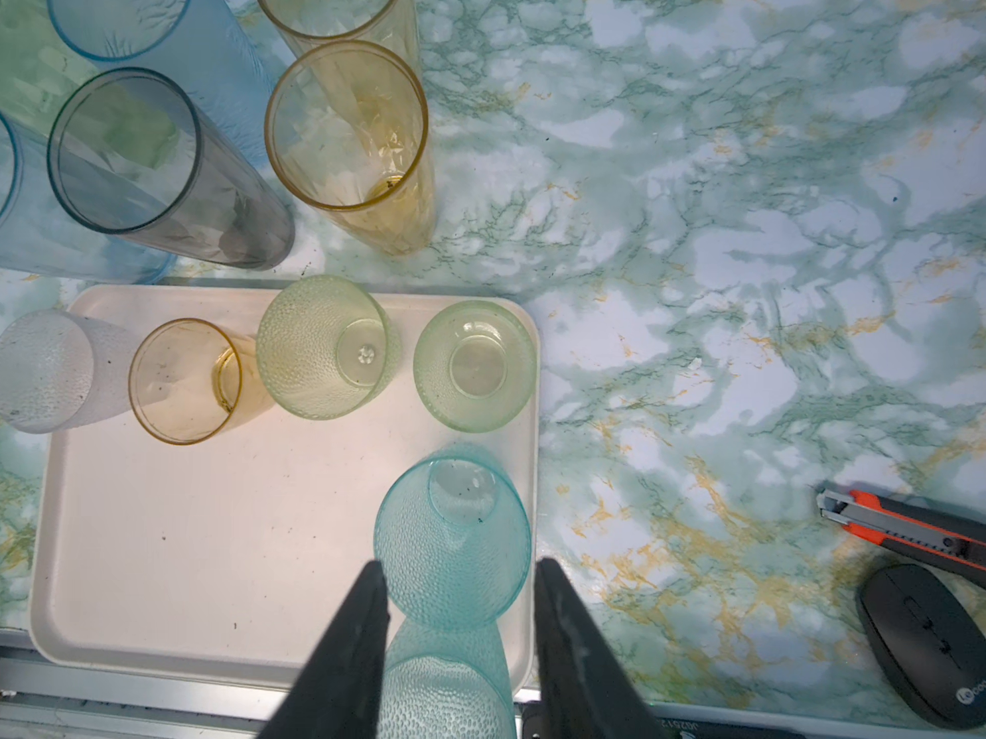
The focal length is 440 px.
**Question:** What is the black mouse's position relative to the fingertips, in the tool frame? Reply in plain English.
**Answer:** The black mouse is 12.0 inches to the right, 8.5 inches down and 3.8 inches forward.

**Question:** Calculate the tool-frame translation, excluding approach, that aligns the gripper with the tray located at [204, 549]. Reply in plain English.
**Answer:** The alignment correction needed for the tray located at [204, 549] in the gripper's frame is 7.6 inches to the left and 8.2 inches down.

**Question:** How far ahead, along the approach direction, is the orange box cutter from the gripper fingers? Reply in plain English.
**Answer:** Estimated 5.6 inches.

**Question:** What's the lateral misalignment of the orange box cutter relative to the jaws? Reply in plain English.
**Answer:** I'd say 13.1 inches to the right.

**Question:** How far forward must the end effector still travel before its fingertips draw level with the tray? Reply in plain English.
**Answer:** About 6.9 inches, forward only.

